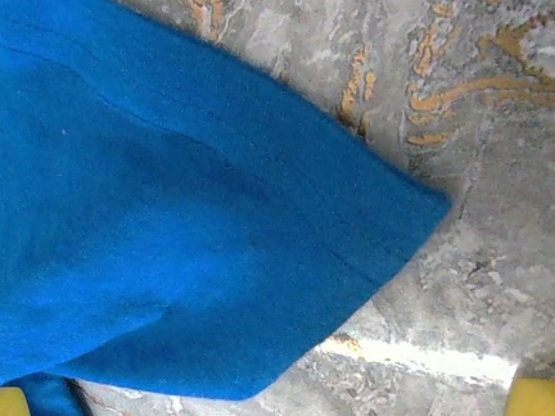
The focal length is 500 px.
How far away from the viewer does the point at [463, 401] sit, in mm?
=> about 98 millimetres
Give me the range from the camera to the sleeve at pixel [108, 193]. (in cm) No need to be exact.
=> about 11 centimetres
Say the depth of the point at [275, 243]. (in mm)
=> about 101 millimetres
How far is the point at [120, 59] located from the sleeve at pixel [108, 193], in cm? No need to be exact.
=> about 3 centimetres
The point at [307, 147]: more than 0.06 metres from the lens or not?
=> yep
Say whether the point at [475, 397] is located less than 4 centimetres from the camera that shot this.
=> nope
